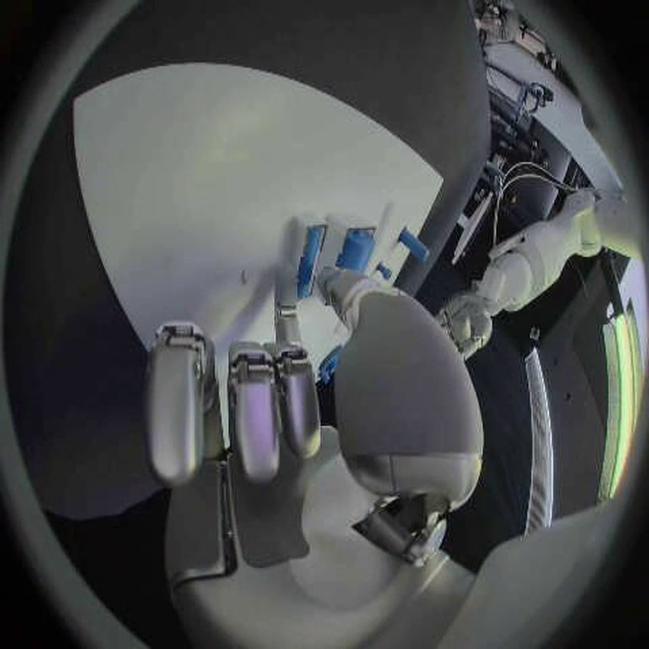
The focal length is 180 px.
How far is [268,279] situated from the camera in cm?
13.4

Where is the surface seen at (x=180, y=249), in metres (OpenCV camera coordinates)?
(-0.073, -0.031, 0.076)

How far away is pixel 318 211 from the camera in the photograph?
0.127 meters

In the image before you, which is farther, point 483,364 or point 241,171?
point 483,364

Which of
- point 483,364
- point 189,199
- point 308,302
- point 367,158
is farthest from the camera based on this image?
point 483,364

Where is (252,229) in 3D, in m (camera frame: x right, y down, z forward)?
(-0.042, -0.046, 0.101)

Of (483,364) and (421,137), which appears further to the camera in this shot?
(483,364)

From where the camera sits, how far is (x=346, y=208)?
0.144 m

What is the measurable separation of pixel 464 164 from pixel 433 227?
14.5 cm

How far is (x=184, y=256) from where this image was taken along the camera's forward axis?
0.079 m

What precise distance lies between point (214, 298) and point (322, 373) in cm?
28.3

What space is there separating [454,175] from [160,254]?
45.6 cm

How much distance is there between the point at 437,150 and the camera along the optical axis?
7.04 inches

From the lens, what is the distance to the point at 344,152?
0.351 ft

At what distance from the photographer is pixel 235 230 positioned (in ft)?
0.308

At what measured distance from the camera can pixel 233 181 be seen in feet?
0.251

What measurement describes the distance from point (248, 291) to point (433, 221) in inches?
15.21

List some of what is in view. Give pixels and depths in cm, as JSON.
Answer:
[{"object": "cylinder", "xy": [356, 249], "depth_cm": 13.7}]
